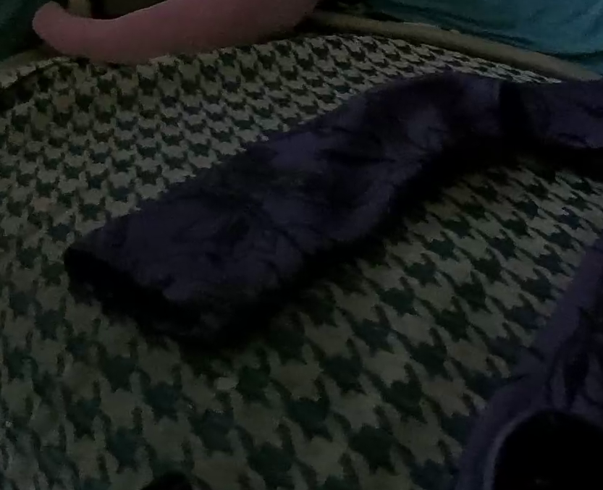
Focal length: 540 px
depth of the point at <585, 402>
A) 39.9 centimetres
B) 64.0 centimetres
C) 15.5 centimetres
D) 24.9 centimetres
C)
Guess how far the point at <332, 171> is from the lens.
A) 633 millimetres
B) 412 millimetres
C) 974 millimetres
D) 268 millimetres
D)
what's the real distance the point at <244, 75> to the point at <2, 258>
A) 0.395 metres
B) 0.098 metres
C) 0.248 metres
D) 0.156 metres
C)
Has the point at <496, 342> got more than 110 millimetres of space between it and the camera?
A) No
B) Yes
B)
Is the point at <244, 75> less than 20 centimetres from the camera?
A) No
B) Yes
A)
